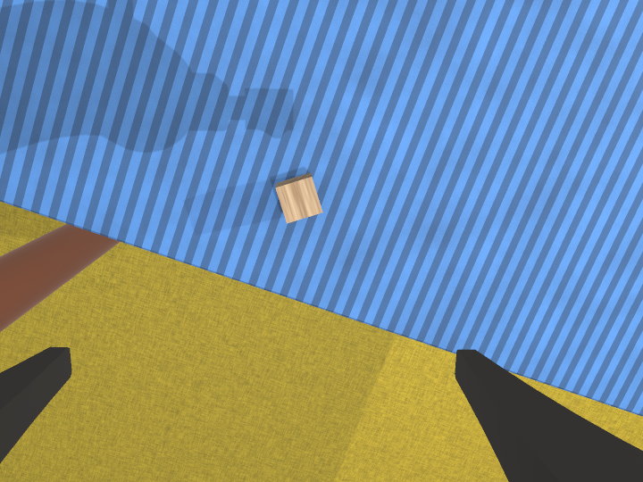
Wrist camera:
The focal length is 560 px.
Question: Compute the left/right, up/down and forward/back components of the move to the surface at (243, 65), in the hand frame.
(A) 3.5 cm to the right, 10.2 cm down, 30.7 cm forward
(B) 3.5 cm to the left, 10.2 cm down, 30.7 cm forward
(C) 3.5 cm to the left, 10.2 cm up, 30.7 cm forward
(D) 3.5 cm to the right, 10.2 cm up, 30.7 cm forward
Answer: (C)

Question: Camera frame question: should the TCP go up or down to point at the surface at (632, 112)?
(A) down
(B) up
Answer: (B)

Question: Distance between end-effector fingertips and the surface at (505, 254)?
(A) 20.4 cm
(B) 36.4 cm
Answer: (B)

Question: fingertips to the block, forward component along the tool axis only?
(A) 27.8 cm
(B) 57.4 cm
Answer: (A)

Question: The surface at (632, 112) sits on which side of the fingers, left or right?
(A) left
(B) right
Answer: (B)

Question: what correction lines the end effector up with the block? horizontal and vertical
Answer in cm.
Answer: 0.7 cm to the right, 0.3 cm up

